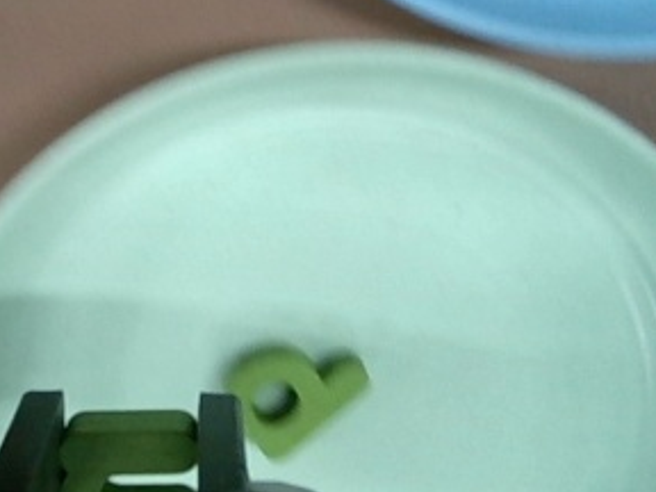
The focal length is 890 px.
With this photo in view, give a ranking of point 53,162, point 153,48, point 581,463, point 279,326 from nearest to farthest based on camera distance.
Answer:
point 53,162
point 153,48
point 279,326
point 581,463

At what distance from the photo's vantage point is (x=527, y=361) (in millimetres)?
228

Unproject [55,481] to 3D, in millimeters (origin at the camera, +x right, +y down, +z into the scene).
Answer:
(-47, 40, 151)

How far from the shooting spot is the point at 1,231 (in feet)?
0.59

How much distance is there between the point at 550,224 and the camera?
0.704 feet

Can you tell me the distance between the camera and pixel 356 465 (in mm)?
232

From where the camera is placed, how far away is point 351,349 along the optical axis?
222mm

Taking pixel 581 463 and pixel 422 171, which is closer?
pixel 422 171

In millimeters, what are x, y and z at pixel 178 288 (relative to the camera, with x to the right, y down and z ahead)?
(-36, 10, 210)

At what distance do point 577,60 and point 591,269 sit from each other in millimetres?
49

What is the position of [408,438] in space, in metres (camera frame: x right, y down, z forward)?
(0.019, 0.047, 0.232)

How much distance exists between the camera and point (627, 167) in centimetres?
19.4

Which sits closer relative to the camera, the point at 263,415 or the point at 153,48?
the point at 153,48

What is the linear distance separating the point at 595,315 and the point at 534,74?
2.34 inches

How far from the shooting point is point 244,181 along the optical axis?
20.3cm

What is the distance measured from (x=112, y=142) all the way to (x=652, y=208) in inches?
4.55

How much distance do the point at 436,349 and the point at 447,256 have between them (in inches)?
0.95

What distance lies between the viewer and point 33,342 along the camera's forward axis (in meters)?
0.21

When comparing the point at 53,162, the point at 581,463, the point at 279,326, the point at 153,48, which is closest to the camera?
the point at 53,162

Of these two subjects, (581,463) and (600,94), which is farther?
(581,463)

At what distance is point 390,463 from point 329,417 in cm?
2.6

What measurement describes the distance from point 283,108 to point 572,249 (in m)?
0.08

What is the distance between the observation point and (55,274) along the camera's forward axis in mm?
200
